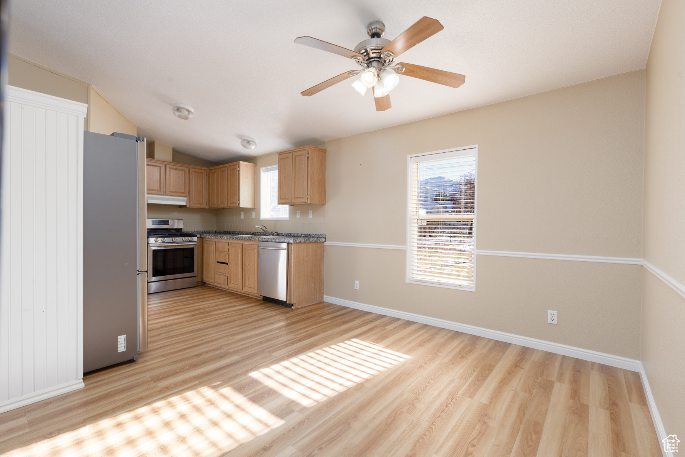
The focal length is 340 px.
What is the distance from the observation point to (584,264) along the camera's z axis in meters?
2.87

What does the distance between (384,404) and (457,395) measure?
1.68ft

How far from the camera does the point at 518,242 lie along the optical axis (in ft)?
10.5

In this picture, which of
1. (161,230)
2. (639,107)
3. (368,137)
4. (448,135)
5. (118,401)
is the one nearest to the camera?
(118,401)

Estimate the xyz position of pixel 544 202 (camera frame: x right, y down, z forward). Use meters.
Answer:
(1.80, -0.24, 3.06)

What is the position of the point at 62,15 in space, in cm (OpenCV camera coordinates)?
(-204, -155, 250)

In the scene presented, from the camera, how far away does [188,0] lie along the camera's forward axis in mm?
2311

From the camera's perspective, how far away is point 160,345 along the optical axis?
3.06m

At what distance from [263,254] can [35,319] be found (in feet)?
8.95

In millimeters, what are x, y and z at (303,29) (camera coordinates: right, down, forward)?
(-288, -1456, 2508)

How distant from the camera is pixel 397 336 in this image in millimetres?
3391

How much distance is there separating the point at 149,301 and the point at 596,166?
5.32 m

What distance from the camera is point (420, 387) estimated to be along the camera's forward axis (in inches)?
94.6

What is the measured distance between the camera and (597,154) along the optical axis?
9.22ft

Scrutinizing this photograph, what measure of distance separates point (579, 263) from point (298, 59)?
291cm

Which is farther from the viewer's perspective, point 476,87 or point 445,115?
point 445,115

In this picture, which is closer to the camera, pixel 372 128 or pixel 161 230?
pixel 372 128

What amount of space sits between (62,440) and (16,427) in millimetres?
342

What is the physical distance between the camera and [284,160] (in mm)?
4938

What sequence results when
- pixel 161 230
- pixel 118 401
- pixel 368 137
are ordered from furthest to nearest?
pixel 161 230 → pixel 368 137 → pixel 118 401

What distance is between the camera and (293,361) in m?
2.79

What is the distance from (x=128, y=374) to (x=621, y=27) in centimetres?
415
